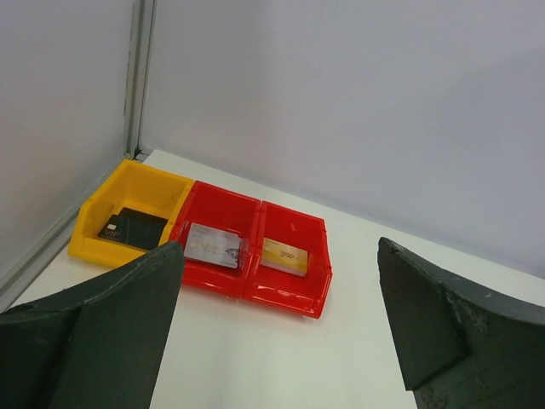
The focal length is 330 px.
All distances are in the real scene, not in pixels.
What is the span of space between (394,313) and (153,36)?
0.701 metres

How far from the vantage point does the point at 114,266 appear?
1.506 ft

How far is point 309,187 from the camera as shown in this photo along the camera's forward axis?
2.625 ft

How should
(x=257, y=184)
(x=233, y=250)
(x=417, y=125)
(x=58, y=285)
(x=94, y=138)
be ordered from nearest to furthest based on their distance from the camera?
(x=58, y=285) → (x=233, y=250) → (x=94, y=138) → (x=417, y=125) → (x=257, y=184)

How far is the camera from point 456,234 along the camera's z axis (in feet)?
2.762

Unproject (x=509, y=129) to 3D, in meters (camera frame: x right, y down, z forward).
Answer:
(0.486, -0.157, 0.686)

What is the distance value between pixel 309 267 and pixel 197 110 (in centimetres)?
41.4

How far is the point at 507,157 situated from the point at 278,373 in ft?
2.178

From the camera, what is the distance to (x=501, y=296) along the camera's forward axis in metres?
0.085

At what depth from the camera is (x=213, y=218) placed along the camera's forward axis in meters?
0.600

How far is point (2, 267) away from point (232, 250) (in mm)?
314

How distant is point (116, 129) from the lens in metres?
0.697

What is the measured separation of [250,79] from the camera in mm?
677

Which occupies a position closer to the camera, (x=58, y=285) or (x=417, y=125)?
(x=58, y=285)

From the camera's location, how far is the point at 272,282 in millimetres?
546

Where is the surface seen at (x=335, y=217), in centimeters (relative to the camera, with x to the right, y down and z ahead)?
(13.8, 3.0, 78.1)

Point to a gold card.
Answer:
(283, 256)

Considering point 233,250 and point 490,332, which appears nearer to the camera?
point 490,332
